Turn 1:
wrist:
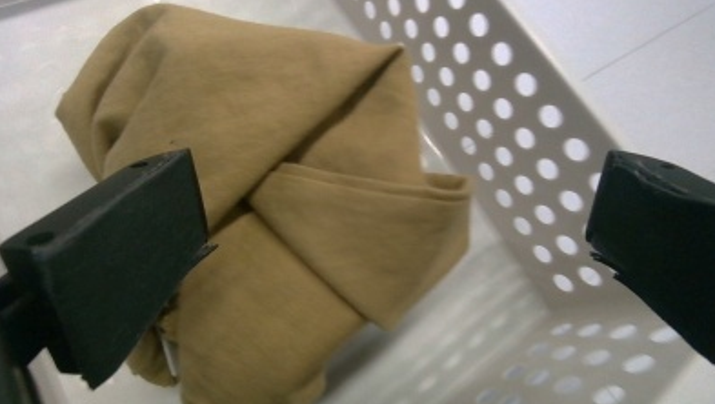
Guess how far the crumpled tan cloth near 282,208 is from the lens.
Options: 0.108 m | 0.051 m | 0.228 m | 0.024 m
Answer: 0.108 m
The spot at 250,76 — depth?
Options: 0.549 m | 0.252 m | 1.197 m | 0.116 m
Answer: 0.116 m
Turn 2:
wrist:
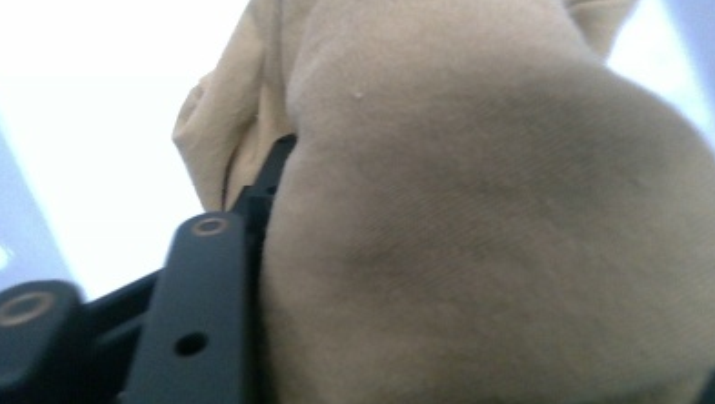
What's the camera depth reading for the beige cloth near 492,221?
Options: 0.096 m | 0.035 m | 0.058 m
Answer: 0.058 m
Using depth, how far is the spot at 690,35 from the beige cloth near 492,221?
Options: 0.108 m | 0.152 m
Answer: 0.108 m
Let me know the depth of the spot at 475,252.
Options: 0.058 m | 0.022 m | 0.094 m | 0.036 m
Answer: 0.058 m
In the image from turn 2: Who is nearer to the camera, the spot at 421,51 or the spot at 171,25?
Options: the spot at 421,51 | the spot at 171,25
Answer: the spot at 421,51
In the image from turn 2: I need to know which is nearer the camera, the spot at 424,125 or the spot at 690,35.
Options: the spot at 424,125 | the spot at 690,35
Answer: the spot at 424,125
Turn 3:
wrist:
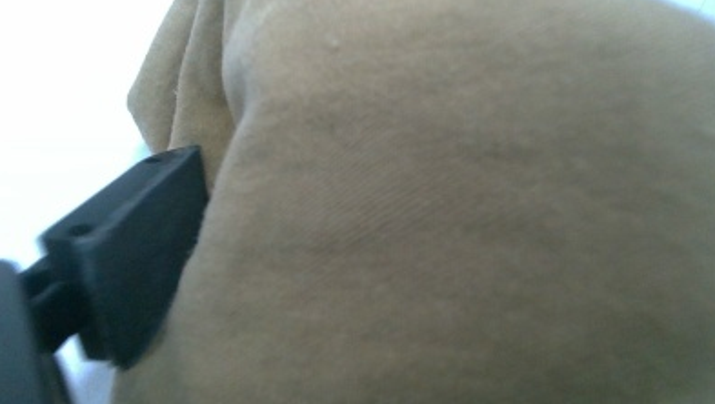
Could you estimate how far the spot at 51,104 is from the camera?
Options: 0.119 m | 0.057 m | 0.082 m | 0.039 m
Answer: 0.119 m
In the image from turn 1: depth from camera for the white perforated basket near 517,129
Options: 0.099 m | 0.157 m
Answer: 0.157 m
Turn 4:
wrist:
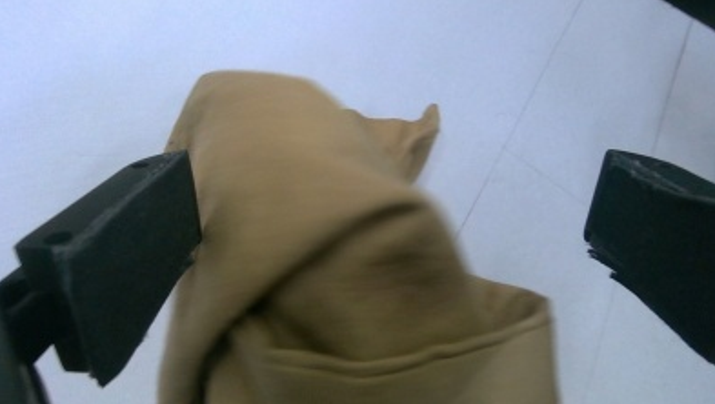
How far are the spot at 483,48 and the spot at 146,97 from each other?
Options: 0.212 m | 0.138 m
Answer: 0.212 m
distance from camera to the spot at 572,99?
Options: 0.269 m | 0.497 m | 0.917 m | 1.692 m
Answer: 0.269 m
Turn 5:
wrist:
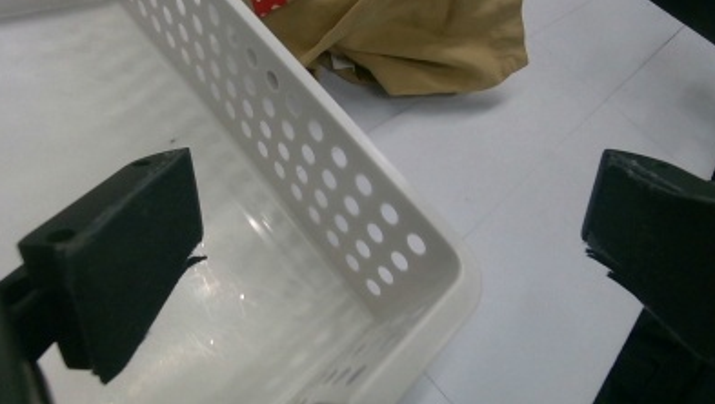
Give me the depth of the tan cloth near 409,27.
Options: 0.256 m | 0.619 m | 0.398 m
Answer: 0.256 m
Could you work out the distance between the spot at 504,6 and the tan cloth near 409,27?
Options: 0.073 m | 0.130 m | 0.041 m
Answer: 0.073 m
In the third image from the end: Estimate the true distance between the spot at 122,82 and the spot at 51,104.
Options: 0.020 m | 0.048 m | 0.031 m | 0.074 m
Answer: 0.020 m
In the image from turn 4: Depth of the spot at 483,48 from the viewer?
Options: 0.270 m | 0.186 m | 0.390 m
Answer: 0.270 m
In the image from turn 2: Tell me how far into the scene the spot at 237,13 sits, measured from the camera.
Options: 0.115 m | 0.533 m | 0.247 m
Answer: 0.115 m
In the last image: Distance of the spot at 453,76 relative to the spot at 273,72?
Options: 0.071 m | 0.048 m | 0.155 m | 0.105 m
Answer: 0.155 m
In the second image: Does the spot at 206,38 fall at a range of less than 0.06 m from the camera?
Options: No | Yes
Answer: No
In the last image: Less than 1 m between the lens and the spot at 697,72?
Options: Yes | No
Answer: Yes
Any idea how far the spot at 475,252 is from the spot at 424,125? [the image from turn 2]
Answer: 0.021 m
